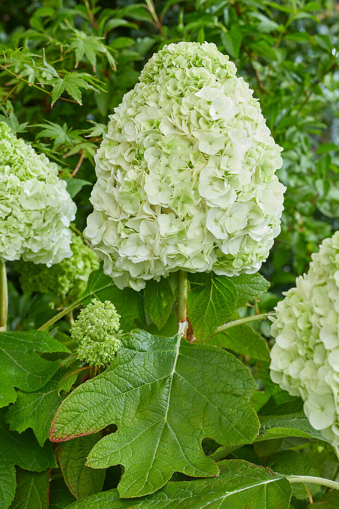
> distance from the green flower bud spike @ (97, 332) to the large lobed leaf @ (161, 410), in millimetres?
Best guess: 88 millimeters.
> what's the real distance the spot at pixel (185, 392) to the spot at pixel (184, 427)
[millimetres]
32 millimeters
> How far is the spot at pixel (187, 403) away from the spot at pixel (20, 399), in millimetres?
I'd say 166 millimeters.
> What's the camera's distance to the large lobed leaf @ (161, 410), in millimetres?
The large lobed leaf @ (161, 410) sits about 579 millimeters away.
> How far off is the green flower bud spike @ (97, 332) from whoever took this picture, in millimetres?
Somewhere near 568 millimeters.
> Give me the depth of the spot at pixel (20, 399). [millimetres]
It's roughly 634 millimeters from the lens.
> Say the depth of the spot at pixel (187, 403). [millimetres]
582 millimeters from the camera.
